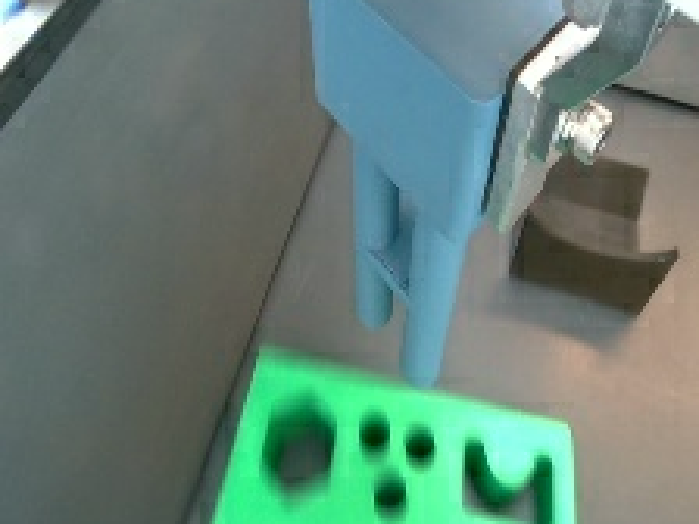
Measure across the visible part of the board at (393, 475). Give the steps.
True size ≈ 23.3 cm
Edges: (226, 475), (572, 475)
Size in the image = 572 - 226 = 346 px
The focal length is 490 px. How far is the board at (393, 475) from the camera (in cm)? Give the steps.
Depth = focal length × true size / size in the image = 490 × 23.3 / 346 = 33.0 cm
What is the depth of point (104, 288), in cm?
33.4
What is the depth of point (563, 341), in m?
0.430
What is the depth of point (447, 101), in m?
0.117
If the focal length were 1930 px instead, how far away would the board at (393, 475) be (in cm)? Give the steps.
Depth = focal length × true size / size in the image = 1930 × 23.3 / 346 = 130.0 cm
